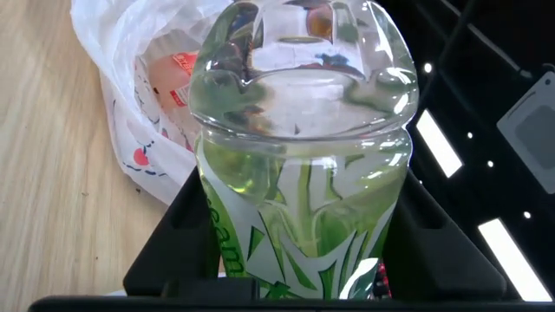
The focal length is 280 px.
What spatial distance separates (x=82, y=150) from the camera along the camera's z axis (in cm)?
20.1

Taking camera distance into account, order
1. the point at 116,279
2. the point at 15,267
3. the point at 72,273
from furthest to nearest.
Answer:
the point at 116,279
the point at 72,273
the point at 15,267

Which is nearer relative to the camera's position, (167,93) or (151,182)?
(151,182)

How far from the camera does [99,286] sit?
17.3 centimetres

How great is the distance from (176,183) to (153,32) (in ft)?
0.625

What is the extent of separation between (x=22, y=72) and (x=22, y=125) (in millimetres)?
39

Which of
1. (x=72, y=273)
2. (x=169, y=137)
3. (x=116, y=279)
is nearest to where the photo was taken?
(x=72, y=273)

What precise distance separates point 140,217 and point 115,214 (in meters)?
0.031

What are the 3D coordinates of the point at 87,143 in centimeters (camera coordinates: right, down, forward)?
(-13.9, -0.9, 20.8)

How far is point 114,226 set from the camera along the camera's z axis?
20.4 cm

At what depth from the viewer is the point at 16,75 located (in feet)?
0.555

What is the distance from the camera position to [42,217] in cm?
15.2

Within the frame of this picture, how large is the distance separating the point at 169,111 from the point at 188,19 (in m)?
0.122

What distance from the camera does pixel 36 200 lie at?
0.152m

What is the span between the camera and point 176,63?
36.1 centimetres

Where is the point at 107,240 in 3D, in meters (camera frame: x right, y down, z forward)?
(-0.115, 0.058, 0.192)

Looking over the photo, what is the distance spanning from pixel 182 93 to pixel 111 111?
151 mm

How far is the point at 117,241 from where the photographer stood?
0.202 m

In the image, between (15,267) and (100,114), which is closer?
(15,267)

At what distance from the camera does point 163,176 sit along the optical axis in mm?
239

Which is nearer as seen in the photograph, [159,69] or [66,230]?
[66,230]

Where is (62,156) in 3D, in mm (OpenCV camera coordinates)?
(-136, 1, 180)

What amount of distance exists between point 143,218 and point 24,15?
168mm
